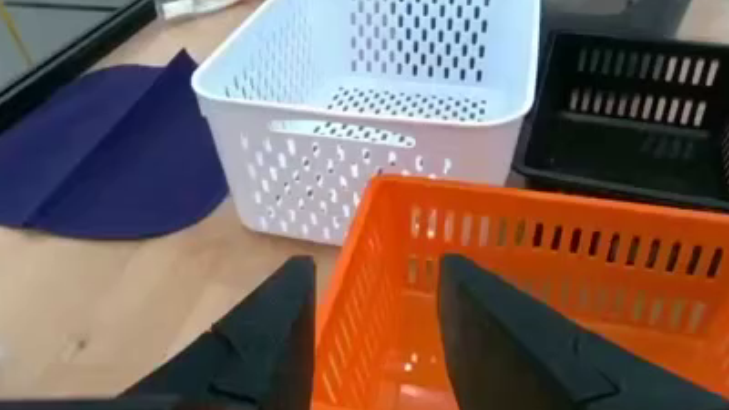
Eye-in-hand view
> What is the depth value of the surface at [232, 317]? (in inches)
About 3.1 inches.
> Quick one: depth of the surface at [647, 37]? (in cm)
Around 34.7 centimeters.
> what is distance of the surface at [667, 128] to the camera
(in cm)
Depth: 36.1 centimeters.
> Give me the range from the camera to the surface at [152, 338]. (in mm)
Looks like 253 millimeters.
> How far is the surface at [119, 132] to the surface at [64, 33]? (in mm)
Looks like 2703 millimeters.
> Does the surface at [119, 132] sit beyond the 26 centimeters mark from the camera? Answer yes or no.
yes
